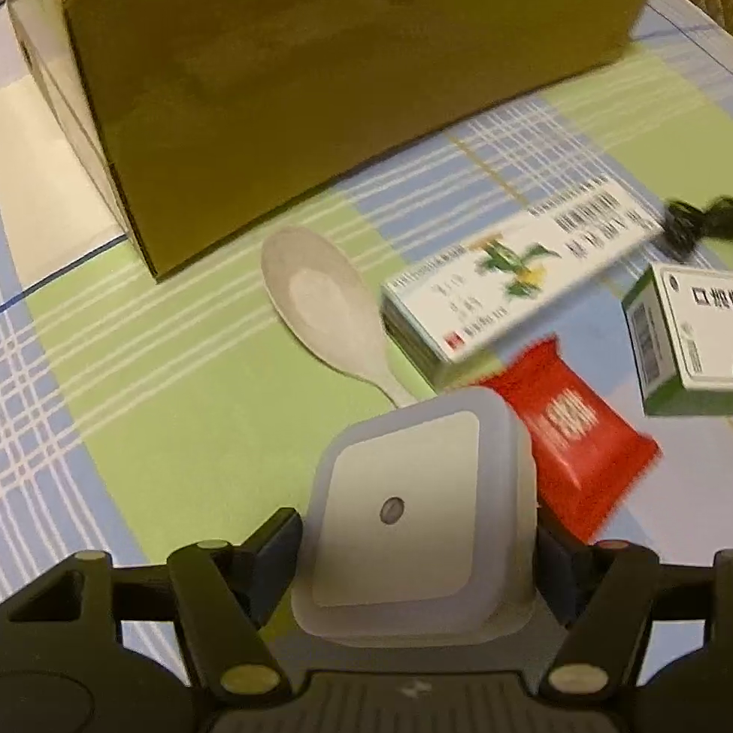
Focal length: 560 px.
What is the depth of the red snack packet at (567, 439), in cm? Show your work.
Real span ≈ 6.0 cm
Edges: (502, 371), (621, 496)
Span in the image = √((621 − 502)² + (496 − 371)²) = 173 px
Distance from the camera = focal length × real span ÷ span in the image = 560 × 6.0 ÷ 173 = 19.4 cm
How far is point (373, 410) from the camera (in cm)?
20.0
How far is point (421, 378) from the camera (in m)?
0.208
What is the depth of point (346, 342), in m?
0.205
